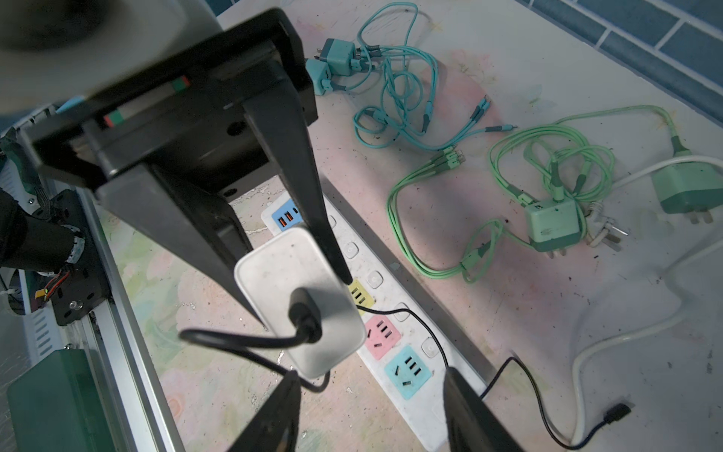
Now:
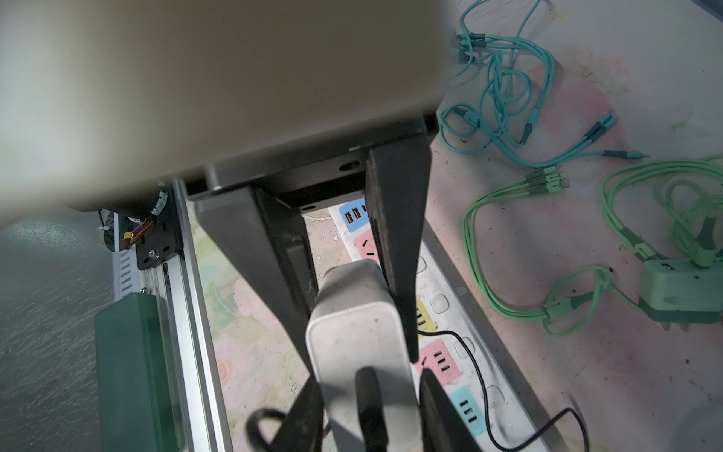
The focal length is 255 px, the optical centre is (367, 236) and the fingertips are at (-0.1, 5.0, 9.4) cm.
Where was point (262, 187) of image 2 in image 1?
[158, 163]
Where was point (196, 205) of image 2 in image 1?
[98, 196]
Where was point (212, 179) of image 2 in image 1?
[107, 166]
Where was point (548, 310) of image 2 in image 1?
[463, 263]
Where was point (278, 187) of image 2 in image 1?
[179, 166]
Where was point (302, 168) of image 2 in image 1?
[190, 138]
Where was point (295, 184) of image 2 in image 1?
[194, 160]
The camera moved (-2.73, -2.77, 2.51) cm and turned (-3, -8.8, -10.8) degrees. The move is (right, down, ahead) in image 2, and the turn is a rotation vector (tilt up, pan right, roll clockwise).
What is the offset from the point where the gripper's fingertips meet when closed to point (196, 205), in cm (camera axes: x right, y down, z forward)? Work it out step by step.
Match in image 1: (98, 196)
Lens distortion: small
With the camera's turn undone = (98, 196) rotated by (3, 8.8, 10.8) degrees = (178, 148)
Parallax in y = 148 - 205 = -57 px
Pixels from centre = 148 - 236 = -88 px
Depth = (focal length * move down - pixels from centre * move ahead) / parallax = (255 * (-2.77) - (-88) * 2.51) / (-57) = (-706.35 - (-220.88)) / (-57) = -485.47 / (-57) = 8.5 cm
Right of the camera = (x - centre x) * depth / focal length = (196 - 367) * 8.5 / 255 = -5.7 cm
Down from the camera = (y - centre y) * depth / focal length = (205 - 236) * 8.5 / 255 = -1.0 cm
Offset = (right, down, depth) - fingertips = (-5.7, -1.0, 8.5) - (-0.1, 5.0, 9.4) = (-5.6, -6.0, -0.9) cm
Between the fingers? no
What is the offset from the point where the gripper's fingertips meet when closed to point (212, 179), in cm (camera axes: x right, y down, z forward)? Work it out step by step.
Match in image 1: (107, 166)
Lens distortion: small
With the camera's turn undone = (107, 166) rotated by (3, 8.8, 10.8) degrees = (189, 122)
Parallax in y = 122 - 179 = -57 px
Pixels from centre = 122 - 236 = -114 px
Depth = (focal length * move down - pixels from centre * move ahead) / parallax = (255 * (-2.77) - (-114) * 2.51) / (-57) = (-706.35 - (-286.14)) / (-57) = -420.21 / (-57) = 7.4 cm
Right of the camera = (x - centre x) * depth / focal length = (212 - 367) * 7.4 / 255 = -4.5 cm
Down from the camera = (y - centre y) * depth / focal length = (179 - 236) * 7.4 / 255 = -1.7 cm
Offset = (right, down, depth) - fingertips = (-4.5, -1.7, 7.4) - (-0.1, 5.0, 9.4) = (-4.4, -6.7, -2.0) cm
Between the fingers? no
